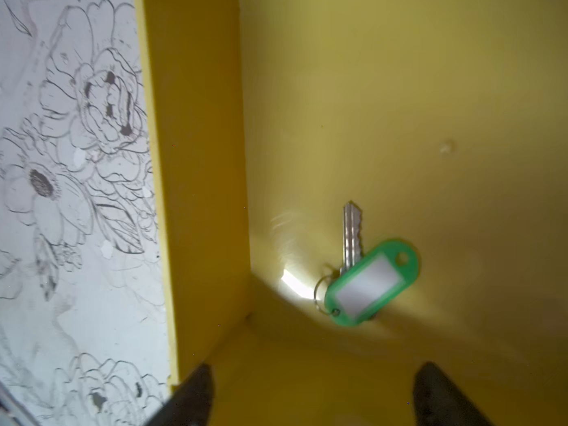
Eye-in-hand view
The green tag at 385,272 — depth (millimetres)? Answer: It's 125 millimetres away.
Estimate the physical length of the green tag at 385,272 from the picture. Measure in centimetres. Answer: I'd guess 5.0 centimetres.
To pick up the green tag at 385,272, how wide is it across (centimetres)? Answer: Somewhere near 2.2 centimetres.
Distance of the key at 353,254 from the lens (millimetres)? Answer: About 131 millimetres.
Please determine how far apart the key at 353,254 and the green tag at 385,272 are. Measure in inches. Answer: I'd say 0.7 inches.
